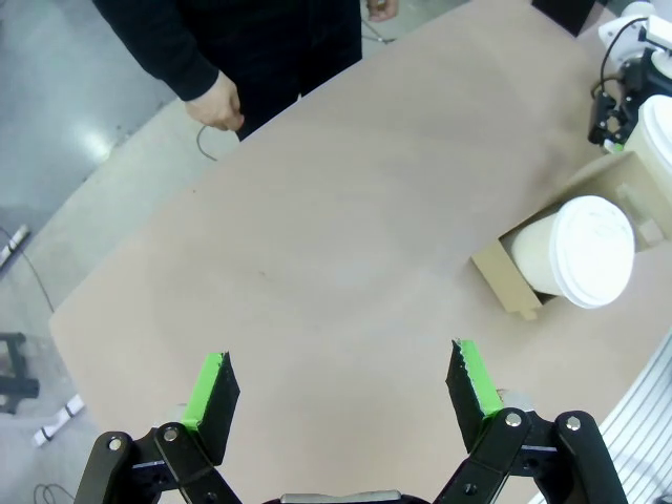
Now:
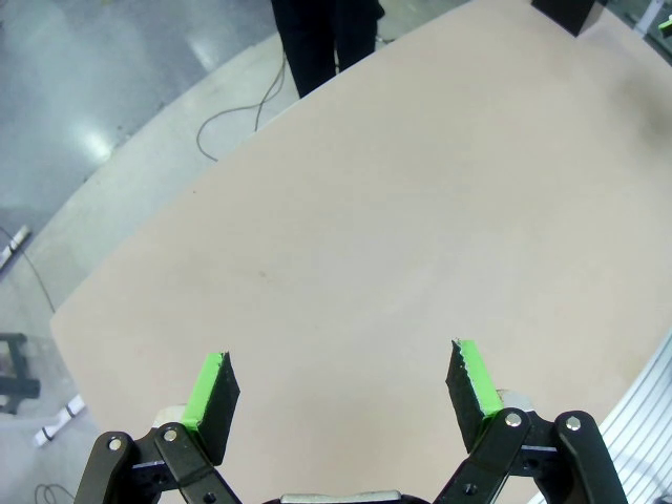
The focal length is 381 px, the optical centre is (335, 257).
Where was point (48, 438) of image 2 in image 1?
[47, 438]
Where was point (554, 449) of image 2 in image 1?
on the gripper
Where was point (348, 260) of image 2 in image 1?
[347, 260]
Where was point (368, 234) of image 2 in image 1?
[367, 234]
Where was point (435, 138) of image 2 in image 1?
[435, 138]
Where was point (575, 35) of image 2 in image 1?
[575, 35]
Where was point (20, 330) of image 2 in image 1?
[19, 329]
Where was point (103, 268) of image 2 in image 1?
[102, 268]
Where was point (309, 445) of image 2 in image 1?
[308, 445]
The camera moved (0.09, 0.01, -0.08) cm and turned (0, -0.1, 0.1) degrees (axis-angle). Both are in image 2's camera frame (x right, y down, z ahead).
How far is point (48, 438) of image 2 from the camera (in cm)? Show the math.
Same point in image 1: (47, 438)
Lens distortion: too large to triangulate
Depth ≈ 132.3 cm
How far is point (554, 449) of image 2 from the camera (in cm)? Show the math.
Same point in image 1: it moves with the camera, so can't triangulate
Depth ≈ 7.9 cm
